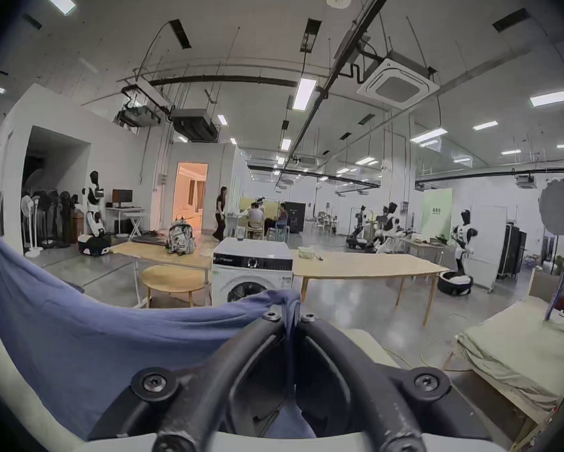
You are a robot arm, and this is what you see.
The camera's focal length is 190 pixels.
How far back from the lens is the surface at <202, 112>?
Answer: 4.21 meters
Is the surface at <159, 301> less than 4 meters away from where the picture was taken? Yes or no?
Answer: yes
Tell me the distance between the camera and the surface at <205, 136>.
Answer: 5.23 meters
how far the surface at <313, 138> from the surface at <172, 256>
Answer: 8.59 meters
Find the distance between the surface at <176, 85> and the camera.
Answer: 4.28 meters
